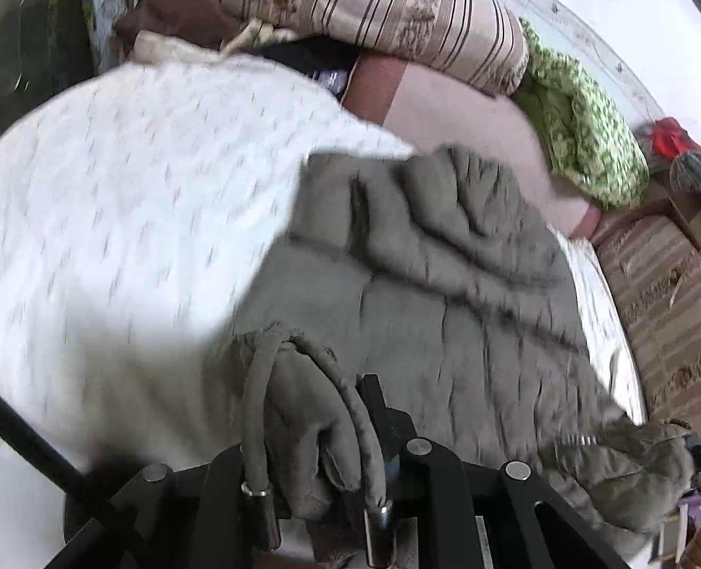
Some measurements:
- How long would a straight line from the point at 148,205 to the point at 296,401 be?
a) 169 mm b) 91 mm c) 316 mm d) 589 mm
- c) 316 mm
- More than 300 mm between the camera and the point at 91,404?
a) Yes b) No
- b) No
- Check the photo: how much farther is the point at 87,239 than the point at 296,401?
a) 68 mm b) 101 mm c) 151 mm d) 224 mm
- c) 151 mm
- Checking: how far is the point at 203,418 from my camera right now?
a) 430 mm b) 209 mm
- b) 209 mm
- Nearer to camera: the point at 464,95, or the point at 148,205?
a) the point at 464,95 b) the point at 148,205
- b) the point at 148,205
